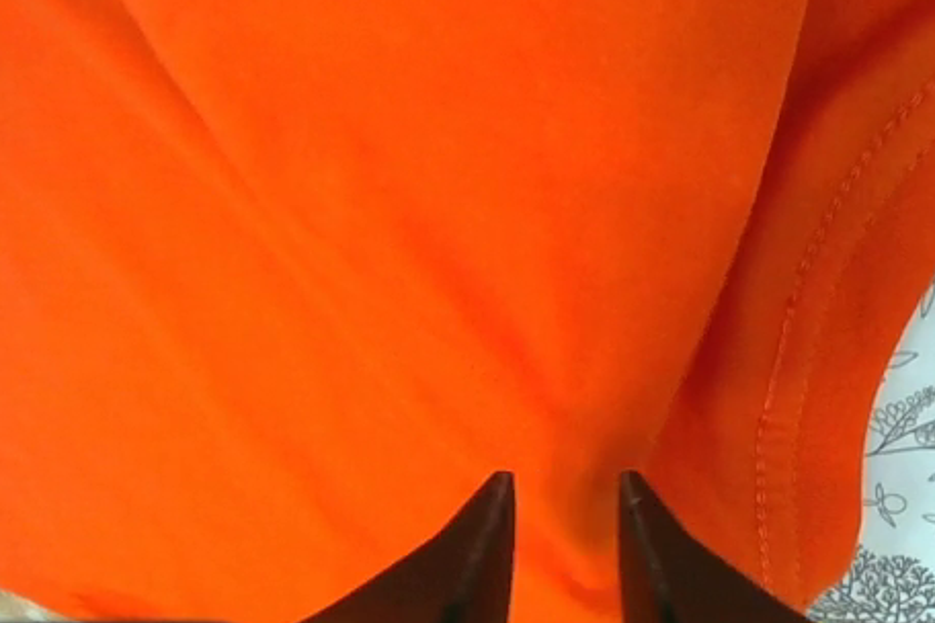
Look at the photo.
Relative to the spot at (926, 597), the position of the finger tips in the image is higher.
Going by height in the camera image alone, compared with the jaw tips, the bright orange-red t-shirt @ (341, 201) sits higher.
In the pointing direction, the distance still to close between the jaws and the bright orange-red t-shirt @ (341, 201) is 0.082 m.
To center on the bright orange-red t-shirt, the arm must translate left.
